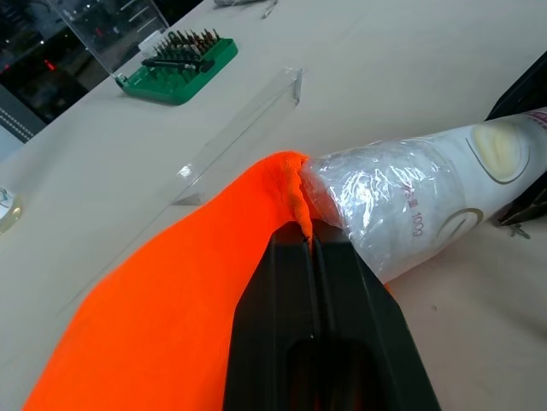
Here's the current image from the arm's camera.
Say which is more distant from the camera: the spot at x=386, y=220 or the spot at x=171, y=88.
spot at x=171, y=88

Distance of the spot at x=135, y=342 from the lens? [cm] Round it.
17

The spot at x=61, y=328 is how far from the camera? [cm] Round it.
22

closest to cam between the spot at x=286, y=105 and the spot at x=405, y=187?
spot at x=405, y=187

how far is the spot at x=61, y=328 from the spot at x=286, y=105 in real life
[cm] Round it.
23

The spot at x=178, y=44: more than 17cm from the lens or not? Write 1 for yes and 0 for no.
1

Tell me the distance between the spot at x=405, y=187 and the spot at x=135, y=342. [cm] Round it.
15

